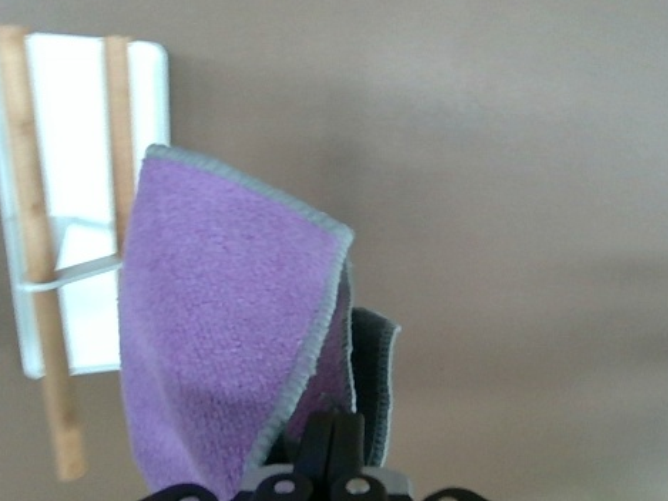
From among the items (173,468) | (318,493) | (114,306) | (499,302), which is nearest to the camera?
(318,493)

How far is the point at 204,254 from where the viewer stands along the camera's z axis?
0.546 ft

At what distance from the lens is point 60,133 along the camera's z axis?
0.38 metres

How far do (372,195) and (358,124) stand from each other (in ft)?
0.20

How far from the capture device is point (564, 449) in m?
0.66

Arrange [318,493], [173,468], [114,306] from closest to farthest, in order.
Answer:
[318,493] < [173,468] < [114,306]

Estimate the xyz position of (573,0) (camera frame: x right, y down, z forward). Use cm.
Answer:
(21.1, -22.1, 47.3)

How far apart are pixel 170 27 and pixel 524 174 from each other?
0.33 m

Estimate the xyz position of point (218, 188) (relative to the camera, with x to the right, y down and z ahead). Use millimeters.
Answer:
(-34, -18, 168)

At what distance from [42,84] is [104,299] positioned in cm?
15.3

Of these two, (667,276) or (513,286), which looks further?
(667,276)

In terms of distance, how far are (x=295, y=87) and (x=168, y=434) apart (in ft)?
1.01

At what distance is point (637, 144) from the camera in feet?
1.79

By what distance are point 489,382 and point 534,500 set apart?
8.31 inches

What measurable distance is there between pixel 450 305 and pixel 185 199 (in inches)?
15.78

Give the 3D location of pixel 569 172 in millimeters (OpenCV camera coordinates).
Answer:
(231, -76, 529)

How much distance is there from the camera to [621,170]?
0.55 meters

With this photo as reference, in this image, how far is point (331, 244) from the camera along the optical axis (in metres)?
0.15

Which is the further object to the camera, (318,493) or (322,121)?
(322,121)

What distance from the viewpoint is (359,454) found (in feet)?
0.45

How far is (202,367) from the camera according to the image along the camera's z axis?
16.1 centimetres

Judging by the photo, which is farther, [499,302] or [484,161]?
[499,302]

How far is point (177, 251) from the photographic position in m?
0.17
